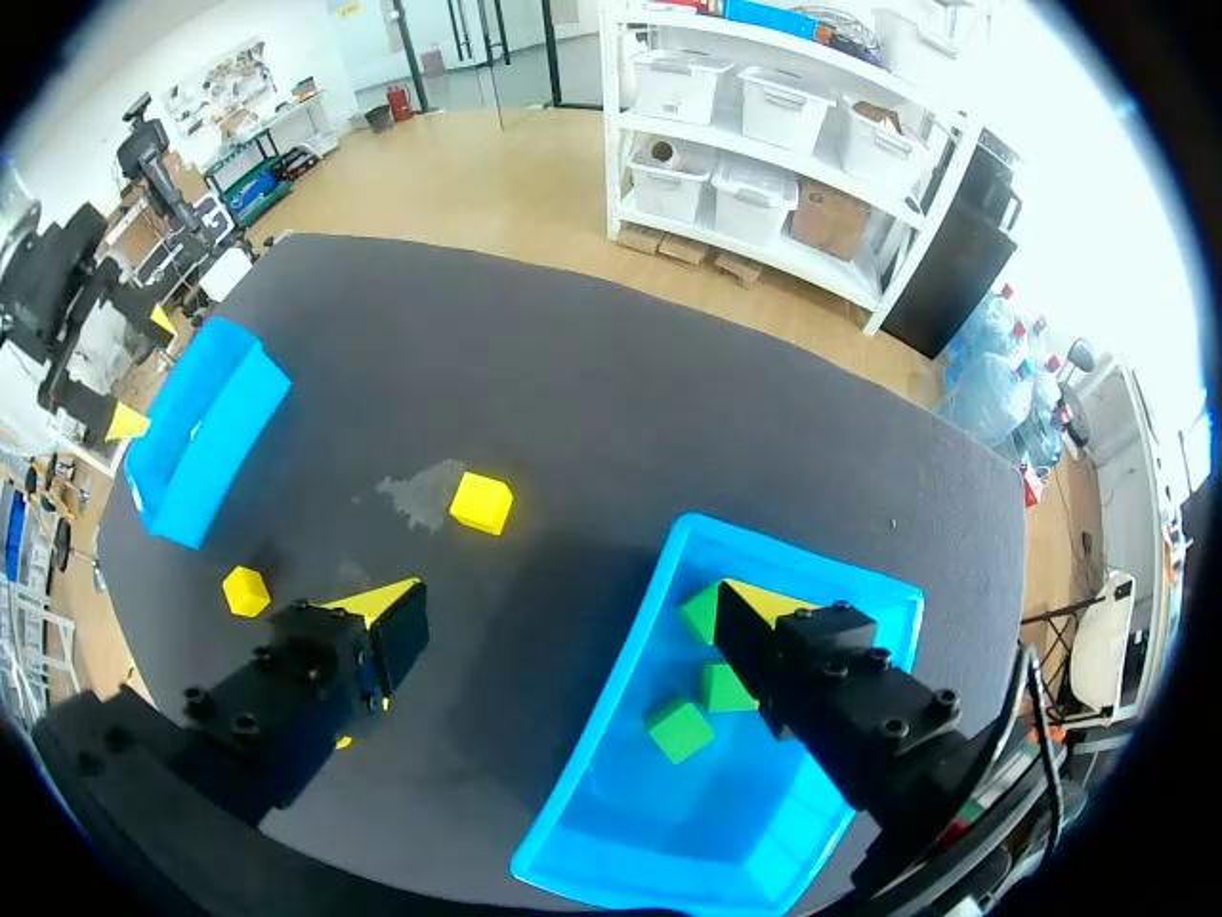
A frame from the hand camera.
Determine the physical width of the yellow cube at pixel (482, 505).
Somewhere near 1.4 in.
